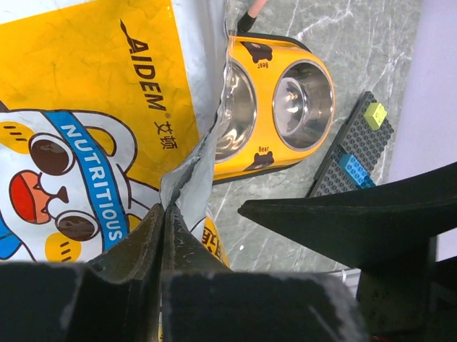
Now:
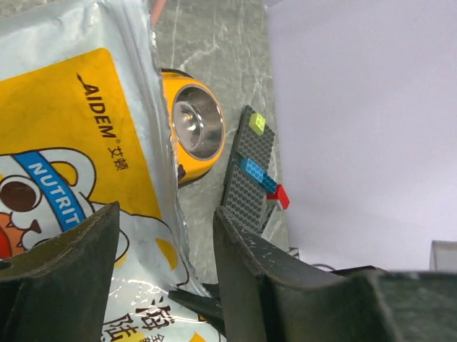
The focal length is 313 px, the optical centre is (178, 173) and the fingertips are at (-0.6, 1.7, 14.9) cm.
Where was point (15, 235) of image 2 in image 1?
[41, 199]
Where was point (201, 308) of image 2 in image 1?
out of view
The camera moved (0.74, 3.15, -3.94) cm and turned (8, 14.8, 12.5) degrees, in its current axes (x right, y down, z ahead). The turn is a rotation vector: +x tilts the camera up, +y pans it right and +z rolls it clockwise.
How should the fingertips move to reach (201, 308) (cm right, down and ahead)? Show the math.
Same point in image 1: out of view, so can't triangulate
Depth by eye ≈ 20.8 cm
Right of the camera = (x - centre x) · depth / focal length = (201 - 178) · 20.8 / 313 = 1.5 cm
Down from the camera = (y - centre y) · depth / focal length = (308 - 173) · 20.8 / 313 = 9.0 cm
Offset = (right, down, depth) - fingertips = (1.5, 9.0, 20.8) - (-0.6, 1.7, 14.9) = (2.1, 7.3, 5.9) cm
Between the fingers? no
